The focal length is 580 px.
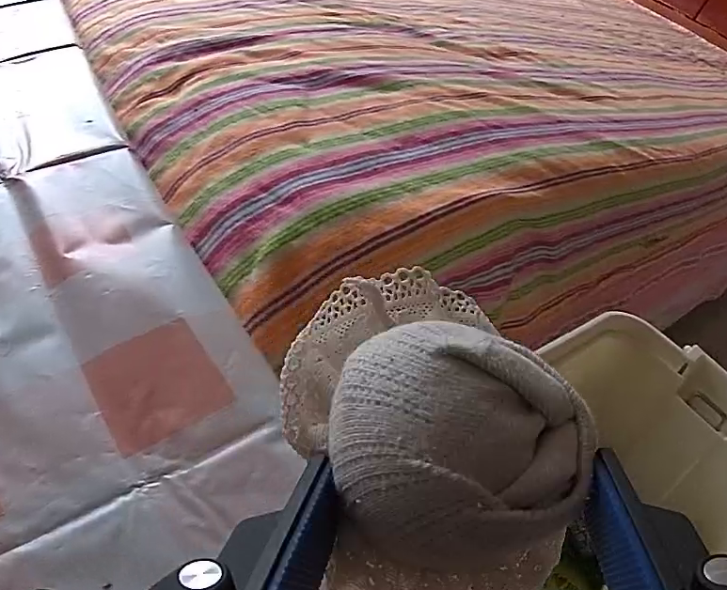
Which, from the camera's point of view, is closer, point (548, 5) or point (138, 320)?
point (138, 320)

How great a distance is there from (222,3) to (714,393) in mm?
690

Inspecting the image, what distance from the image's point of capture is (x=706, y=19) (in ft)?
5.424

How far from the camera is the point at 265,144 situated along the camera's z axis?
0.401m

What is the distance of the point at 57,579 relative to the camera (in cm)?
16.7

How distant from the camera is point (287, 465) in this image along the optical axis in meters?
0.221

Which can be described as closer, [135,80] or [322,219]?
[322,219]

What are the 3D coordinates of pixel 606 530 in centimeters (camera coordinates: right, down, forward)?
(4.4, 4.4, 9.4)

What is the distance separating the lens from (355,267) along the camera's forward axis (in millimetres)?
338

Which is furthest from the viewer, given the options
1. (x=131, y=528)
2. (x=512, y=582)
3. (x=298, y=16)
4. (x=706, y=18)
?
(x=706, y=18)

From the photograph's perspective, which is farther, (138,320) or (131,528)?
(138,320)

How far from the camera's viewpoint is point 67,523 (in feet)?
0.603

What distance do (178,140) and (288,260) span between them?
161 mm

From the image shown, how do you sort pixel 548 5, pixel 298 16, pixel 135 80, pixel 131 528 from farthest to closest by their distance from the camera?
pixel 548 5 → pixel 298 16 → pixel 135 80 → pixel 131 528

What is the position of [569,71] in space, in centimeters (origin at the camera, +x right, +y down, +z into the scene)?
(27.9, -31.8, 73.2)

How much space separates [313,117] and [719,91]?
102.5 centimetres

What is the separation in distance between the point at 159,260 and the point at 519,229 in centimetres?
26.3

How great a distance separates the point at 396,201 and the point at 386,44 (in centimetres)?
32.6

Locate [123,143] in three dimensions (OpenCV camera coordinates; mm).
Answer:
(-178, -110, 388)

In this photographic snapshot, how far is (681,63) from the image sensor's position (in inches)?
44.73

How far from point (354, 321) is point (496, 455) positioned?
0.154 ft

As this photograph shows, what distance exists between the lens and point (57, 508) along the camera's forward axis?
0.615 ft

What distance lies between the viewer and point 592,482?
0.105m
